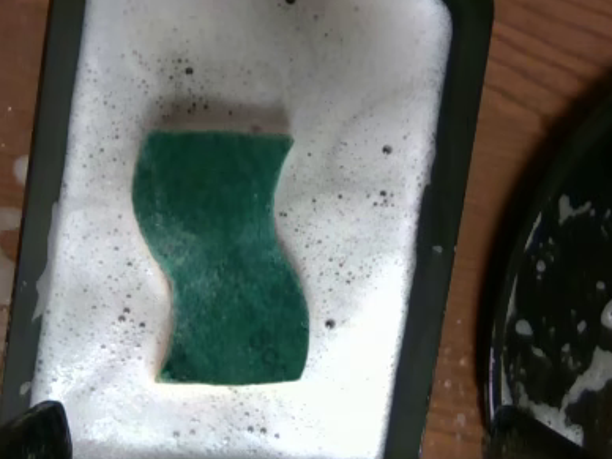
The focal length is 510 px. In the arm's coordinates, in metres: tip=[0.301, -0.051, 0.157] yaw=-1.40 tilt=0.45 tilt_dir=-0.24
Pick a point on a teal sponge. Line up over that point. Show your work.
Teal sponge: pixel (223, 257)
Where the gripper would land: (217, 310)
Gap right in the picture ≈ 0.003 m
Gap up in the picture ≈ 0.024 m
Picture right, in the arm's axes = (cos(yaw), sin(yaw)) = (cos(-1.40), sin(-1.40)) = (0.170, -0.985)
Picture up, in the arm's axes = (-sin(yaw), cos(yaw)) = (0.985, 0.170)
Move = gap right · picture right + gap up · picture up = 0.003 · (0.170, -0.985) + 0.024 · (0.985, 0.170) = (0.024, 0.001) m
Goal = tip + move = (0.301, -0.051) + (0.024, 0.001) = (0.325, -0.050) m
Distance to move = √(0.024² + 0.001²) = 0.024 m
Lined up before the move (within 0.02 m)? 0.024 ≥ 0.02, so no
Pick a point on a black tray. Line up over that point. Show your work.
Black tray: pixel (434, 250)
Where the gripper would land: (217, 310)
Gap right in the picture ≈ 0.110 m
Gap up in the picture ≈ 0.027 m
Picture right, in the arm's axes = (cos(yaw), sin(yaw)) = (cos(-1.40), sin(-1.40)) = (0.170, -0.985)
Picture up, in the arm's axes = (-sin(yaw), cos(yaw)) = (0.985, 0.170)
Move = gap right · picture right + gap up · picture up = 0.110 · (0.170, -0.985) + 0.027 · (0.985, 0.170) = (0.045, -0.104) m
Goal = tip + move = (0.301, -0.051) + (0.045, -0.104) = (0.346, -0.155) m
Distance to move = √(0.045² + (-0.104)²) = 0.113 m
Lined up before the move (within 0.02 m)? 0.113 ≥ 0.02, so no
